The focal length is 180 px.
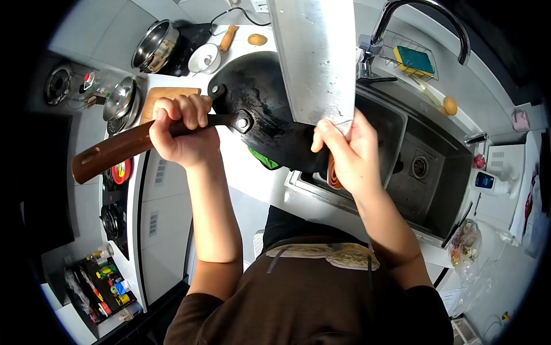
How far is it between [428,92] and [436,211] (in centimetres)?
74.9

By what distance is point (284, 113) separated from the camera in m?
0.230

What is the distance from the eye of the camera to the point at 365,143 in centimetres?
17.9

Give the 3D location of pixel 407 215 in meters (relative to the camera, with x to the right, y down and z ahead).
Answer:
(0.545, 0.184, 0.627)

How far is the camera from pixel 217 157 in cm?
23.6

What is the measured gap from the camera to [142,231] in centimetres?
83.3

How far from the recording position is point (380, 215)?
0.214m

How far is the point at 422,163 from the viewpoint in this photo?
2.079ft

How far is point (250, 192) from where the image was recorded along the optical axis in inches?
21.83

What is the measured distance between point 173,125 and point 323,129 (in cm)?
17.6

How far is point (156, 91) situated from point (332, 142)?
823mm

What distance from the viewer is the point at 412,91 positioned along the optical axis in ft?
1.404

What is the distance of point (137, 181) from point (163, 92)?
1.542ft

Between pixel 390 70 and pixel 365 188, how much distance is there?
0.514 metres

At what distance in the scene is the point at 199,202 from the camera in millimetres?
231

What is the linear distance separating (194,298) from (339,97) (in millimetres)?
319

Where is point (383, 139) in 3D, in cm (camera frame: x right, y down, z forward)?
(36.9, -12.9, 57.6)

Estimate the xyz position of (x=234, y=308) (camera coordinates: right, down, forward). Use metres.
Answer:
(-0.061, 0.163, 0.163)
